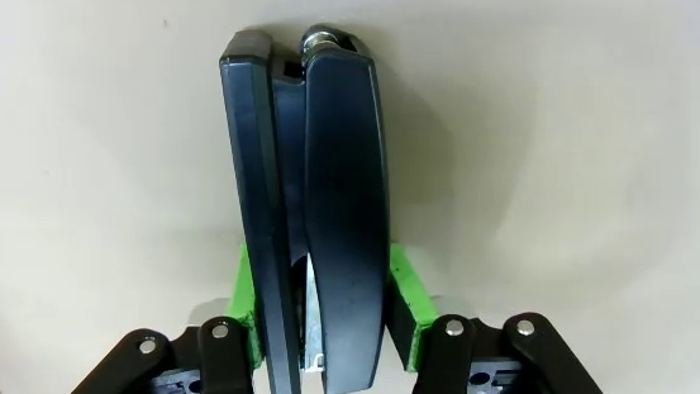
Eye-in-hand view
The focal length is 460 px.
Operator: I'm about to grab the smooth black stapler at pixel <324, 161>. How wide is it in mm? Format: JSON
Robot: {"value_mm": 35}
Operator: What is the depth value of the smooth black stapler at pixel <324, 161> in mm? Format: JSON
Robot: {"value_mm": 103}
